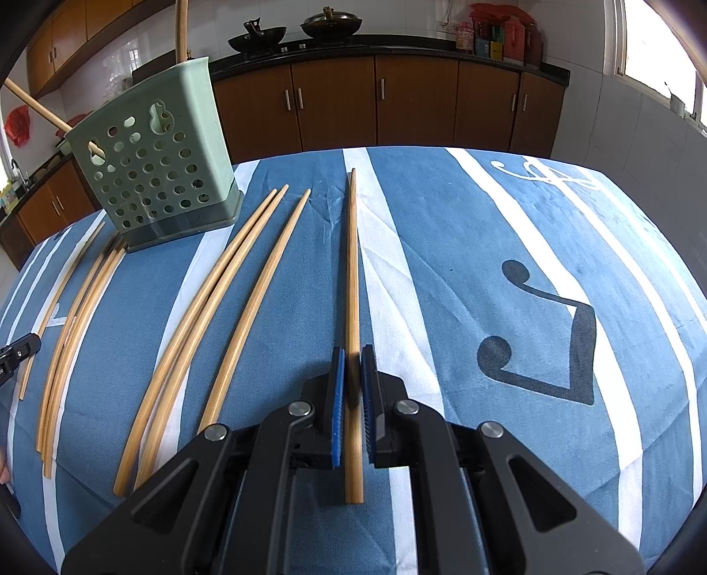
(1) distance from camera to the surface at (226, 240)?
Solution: Approx. 203 mm.
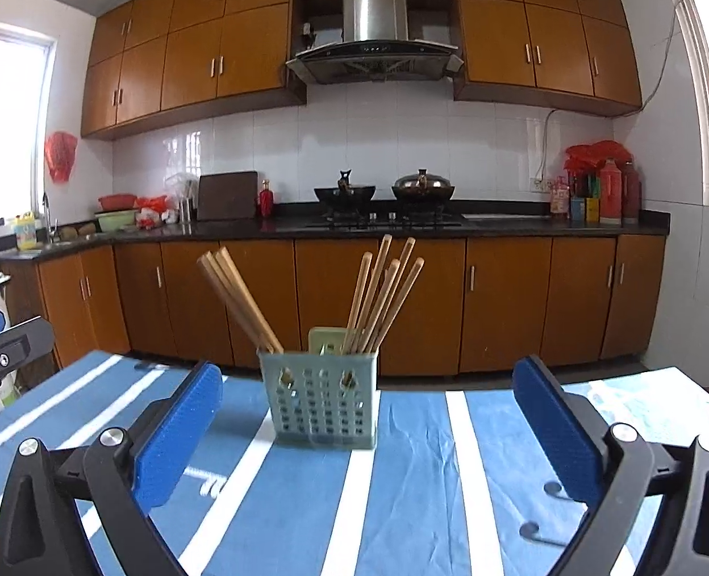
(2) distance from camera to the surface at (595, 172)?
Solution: Approx. 1595 mm.
